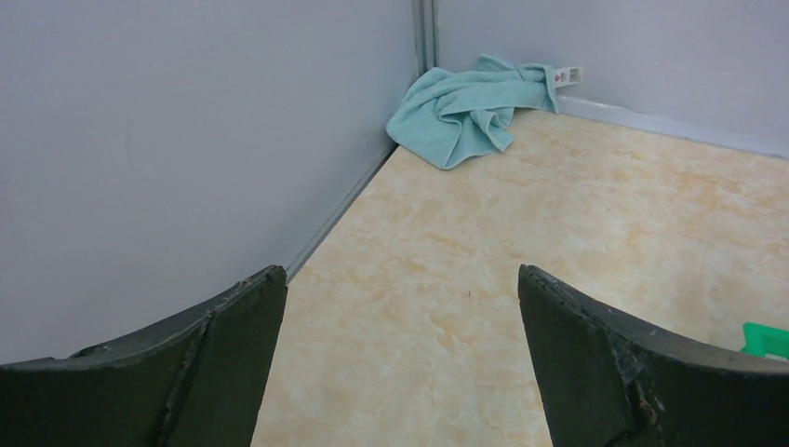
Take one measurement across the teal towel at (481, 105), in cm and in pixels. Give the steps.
True size ≈ 27.9 cm
Opposite edges: (390, 136), (553, 81)
Size in pixels = sqrt((553 - 390)^2 + (136 - 81)^2) = 172 px
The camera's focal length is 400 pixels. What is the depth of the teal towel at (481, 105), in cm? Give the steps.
Depth = focal length * true size / size in pixels = 400 * 27.9 / 172 = 64.9 cm
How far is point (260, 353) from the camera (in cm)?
12.3
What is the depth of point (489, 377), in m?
0.408
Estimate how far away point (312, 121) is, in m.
0.521
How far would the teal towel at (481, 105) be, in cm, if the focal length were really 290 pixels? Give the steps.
Depth = focal length * true size / size in pixels = 290 * 27.9 / 172 = 47.0 cm
